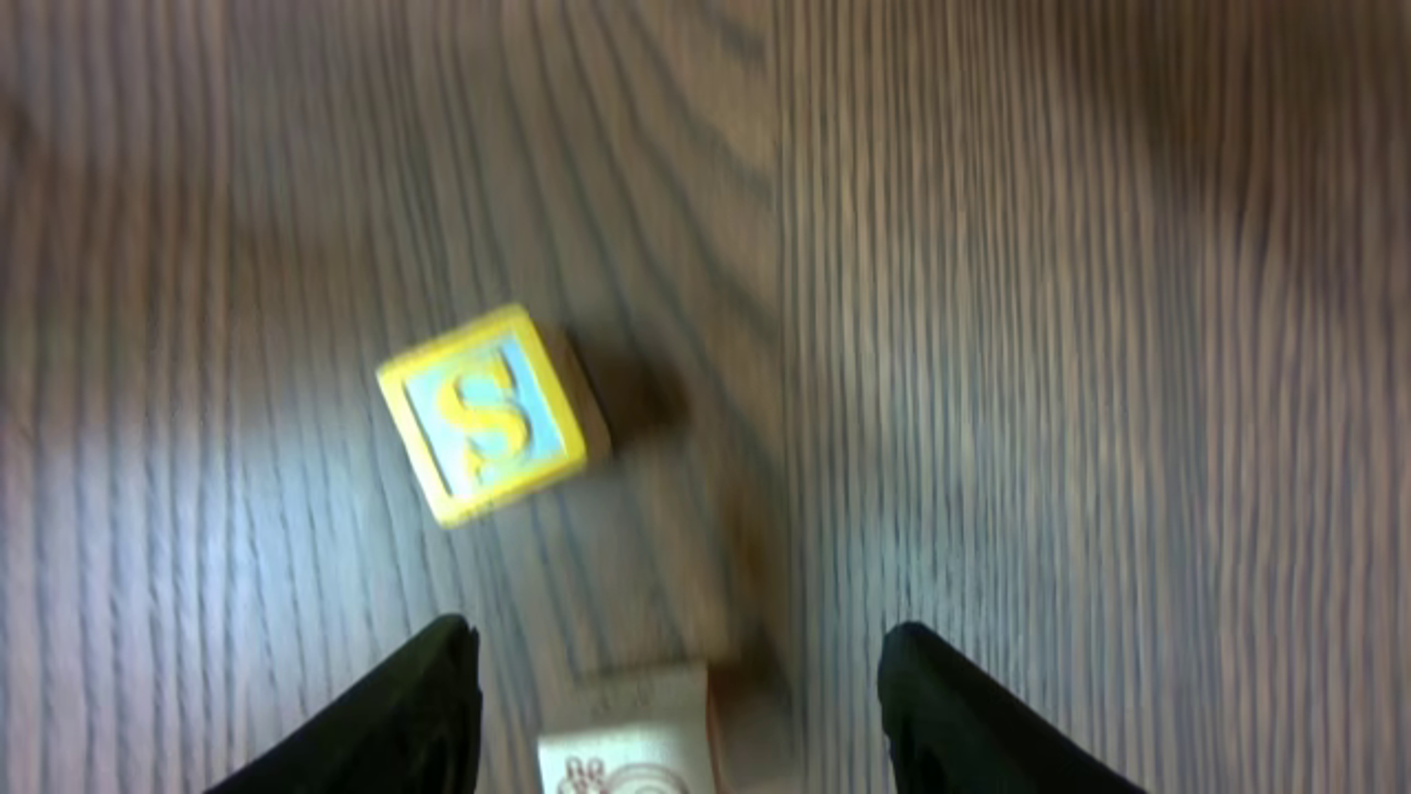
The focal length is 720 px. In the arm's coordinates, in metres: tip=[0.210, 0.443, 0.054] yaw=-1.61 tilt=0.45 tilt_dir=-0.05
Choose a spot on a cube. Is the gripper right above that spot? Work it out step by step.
Cube: at (488, 393)
Where the gripper would land: (698, 562)
Error right in the image ≈ -0.037 m
Error up in the image ≈ 0.035 m
Image right, in the arm's axes = (cos(yaw), sin(yaw)) = (cos(-1.61), sin(-1.61)) = (-0.039, -0.999)
Image up, in the arm's axes = (-sin(yaw), cos(yaw)) = (0.999, -0.039)
Move = error right * image right + error up * image up = -0.037 * (-0.039, -0.999) + 0.035 * (0.999, -0.039) = (0.036, 0.036) m
Target = tip + move = (0.210, 0.443) + (0.036, 0.036) = (0.246, 0.479) m
Length of the move = sqrt(0.036^2 + 0.036^2) = 0.051 m
Lined up (within 0.02 m)? 0.051 >= 0.02, so no
